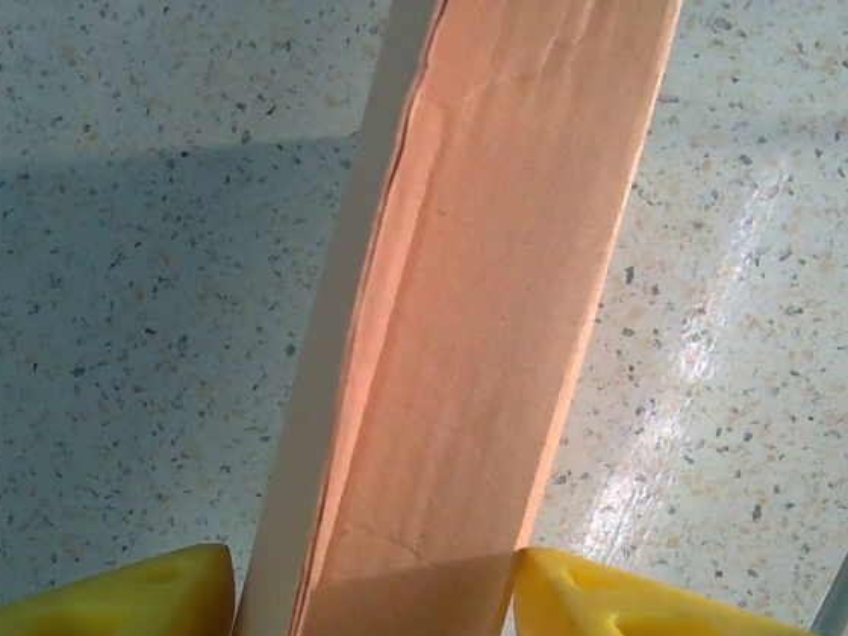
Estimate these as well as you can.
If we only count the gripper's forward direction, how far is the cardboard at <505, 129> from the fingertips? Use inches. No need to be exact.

1 in

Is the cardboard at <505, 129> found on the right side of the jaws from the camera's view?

yep

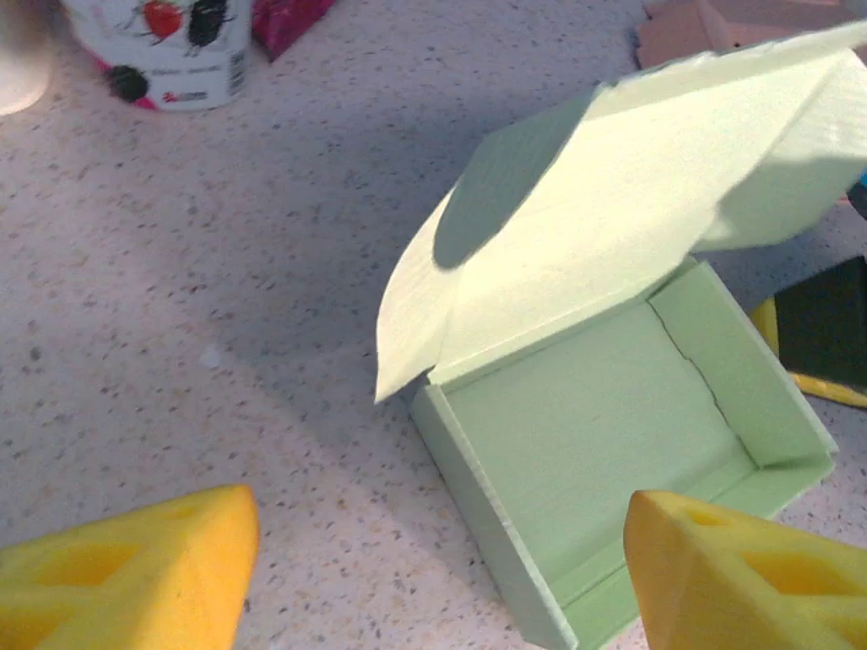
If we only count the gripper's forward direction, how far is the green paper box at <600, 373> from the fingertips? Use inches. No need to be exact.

6 in

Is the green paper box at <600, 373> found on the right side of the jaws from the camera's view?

yep

